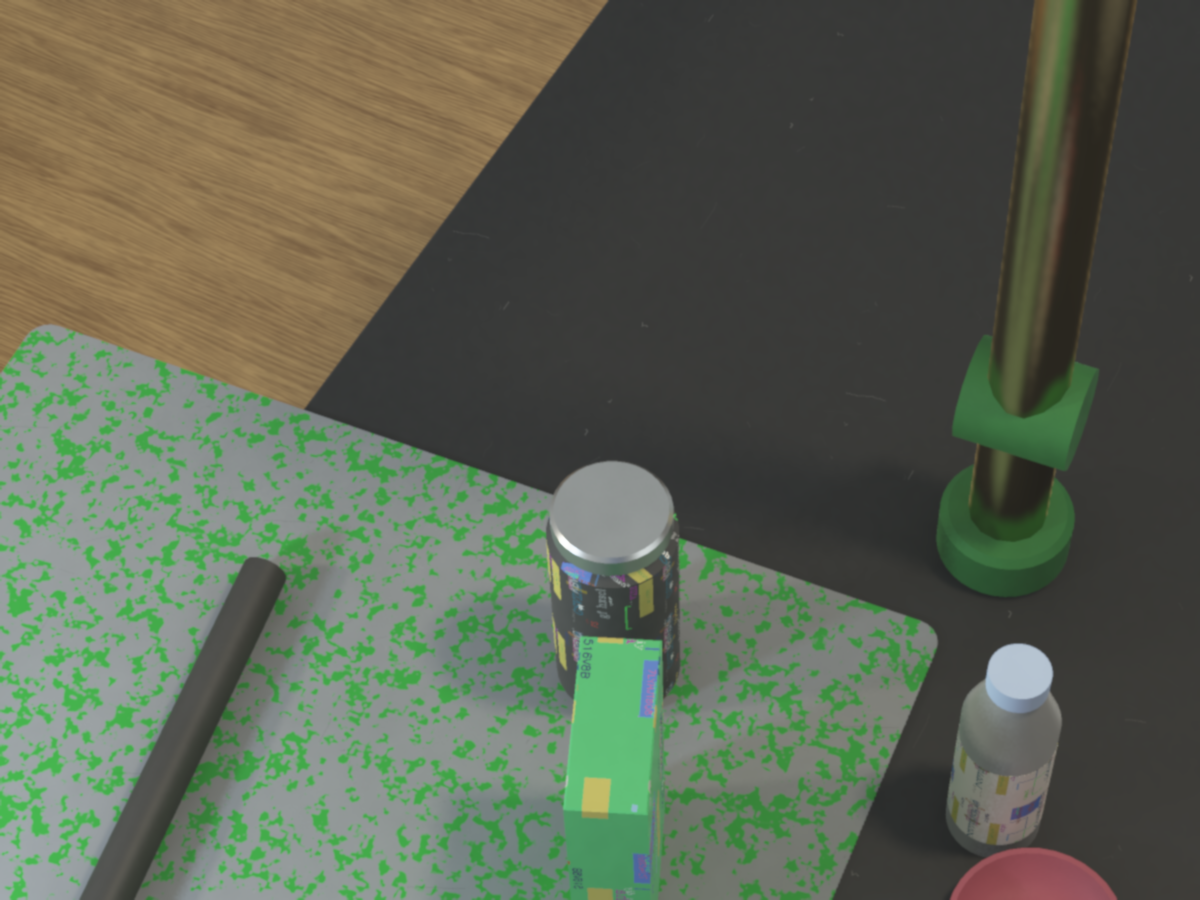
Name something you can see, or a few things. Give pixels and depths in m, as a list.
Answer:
- box [616, 771]: 1.234 m
- jar [613, 564]: 1.315 m

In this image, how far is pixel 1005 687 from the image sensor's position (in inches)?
50.27

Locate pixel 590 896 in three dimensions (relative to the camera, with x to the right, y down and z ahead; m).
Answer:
(-0.004, 0.211, 1.294)

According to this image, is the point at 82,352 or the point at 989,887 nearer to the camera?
the point at 989,887

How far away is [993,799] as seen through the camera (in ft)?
4.387

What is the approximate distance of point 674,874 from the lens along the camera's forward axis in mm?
1384

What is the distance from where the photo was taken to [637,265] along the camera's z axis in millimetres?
1616

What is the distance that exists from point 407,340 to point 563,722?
273 millimetres

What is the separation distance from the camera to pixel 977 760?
131.7cm

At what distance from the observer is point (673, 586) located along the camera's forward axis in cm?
136.1

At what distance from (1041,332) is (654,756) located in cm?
27.3

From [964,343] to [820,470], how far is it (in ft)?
0.404

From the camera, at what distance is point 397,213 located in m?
2.696

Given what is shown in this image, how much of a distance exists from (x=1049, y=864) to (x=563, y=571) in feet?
0.940

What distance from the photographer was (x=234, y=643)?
1.442 meters

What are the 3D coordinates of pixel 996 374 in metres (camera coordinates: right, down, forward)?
(0.195, -0.037, 1.348)

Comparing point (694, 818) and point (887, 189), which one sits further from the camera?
point (887, 189)

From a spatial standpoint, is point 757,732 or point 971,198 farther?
point 971,198
